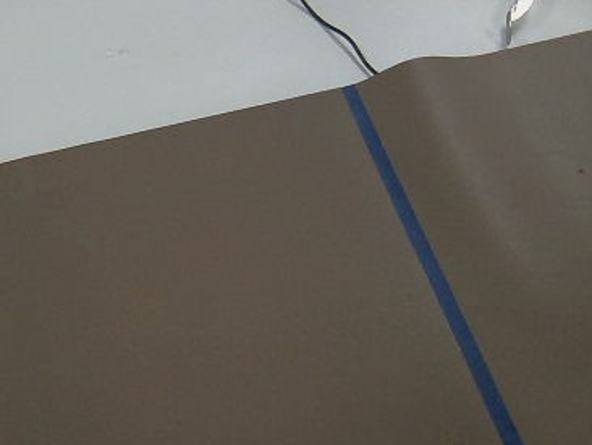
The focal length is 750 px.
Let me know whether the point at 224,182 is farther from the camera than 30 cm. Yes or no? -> yes
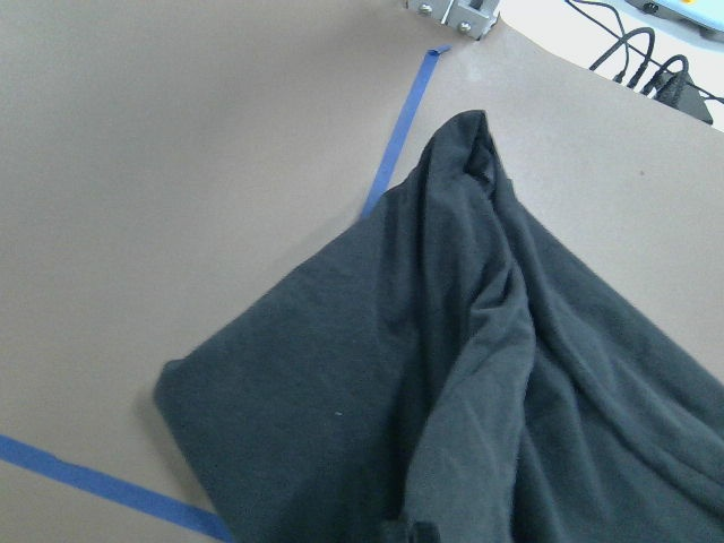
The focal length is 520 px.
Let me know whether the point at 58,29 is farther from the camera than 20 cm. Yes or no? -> yes
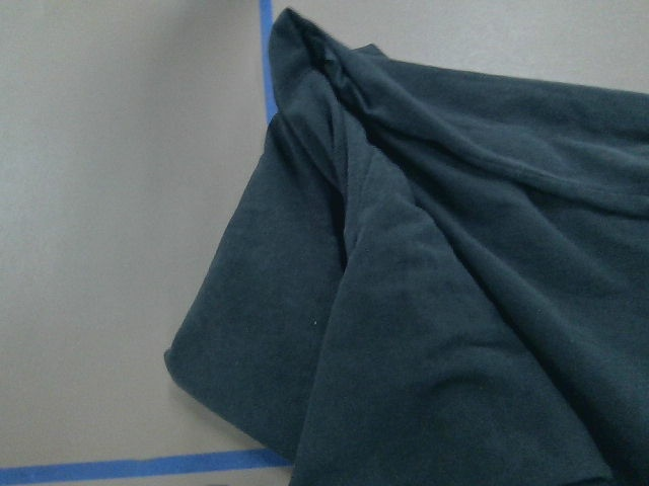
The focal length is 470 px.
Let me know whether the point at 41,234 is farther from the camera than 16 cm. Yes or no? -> yes
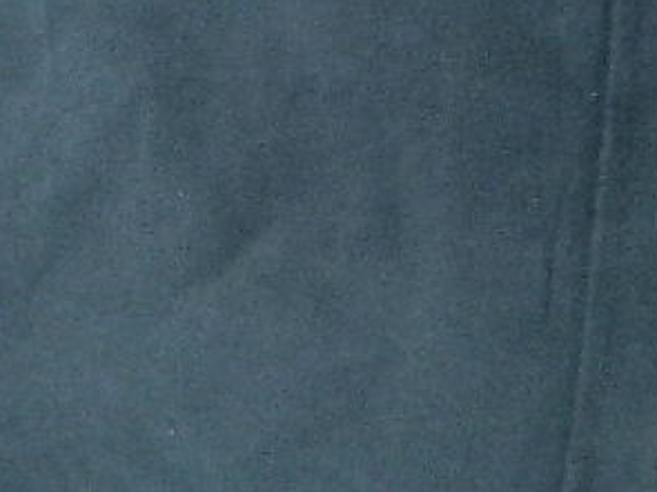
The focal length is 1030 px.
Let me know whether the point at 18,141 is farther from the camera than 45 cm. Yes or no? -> no
